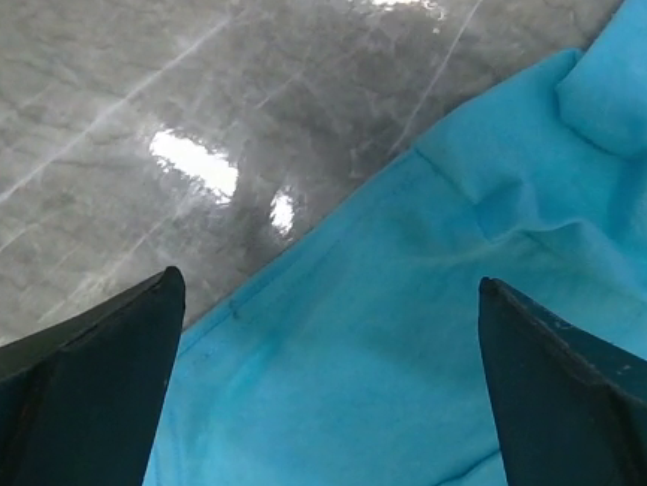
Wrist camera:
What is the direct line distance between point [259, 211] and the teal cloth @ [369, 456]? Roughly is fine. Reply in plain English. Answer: I'd say 9 cm.
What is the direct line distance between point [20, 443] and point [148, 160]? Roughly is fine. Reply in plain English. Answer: I'd say 11 cm.
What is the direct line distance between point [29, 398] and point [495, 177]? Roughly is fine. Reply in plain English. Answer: I'd say 13 cm.
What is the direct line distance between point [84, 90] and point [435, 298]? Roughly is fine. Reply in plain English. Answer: I'd say 12 cm.
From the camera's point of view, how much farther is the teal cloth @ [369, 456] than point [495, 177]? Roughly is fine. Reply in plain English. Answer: The teal cloth @ [369, 456] sits 4 cm further back.
